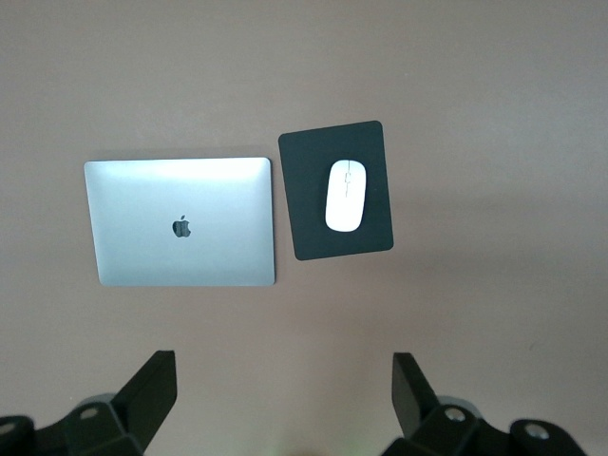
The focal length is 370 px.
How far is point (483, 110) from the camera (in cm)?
56.2
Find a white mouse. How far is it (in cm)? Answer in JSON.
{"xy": [347, 175], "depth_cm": 56.2}
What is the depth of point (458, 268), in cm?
61.2
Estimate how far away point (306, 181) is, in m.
0.591
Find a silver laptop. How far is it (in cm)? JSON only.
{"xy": [184, 222], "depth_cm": 60.4}
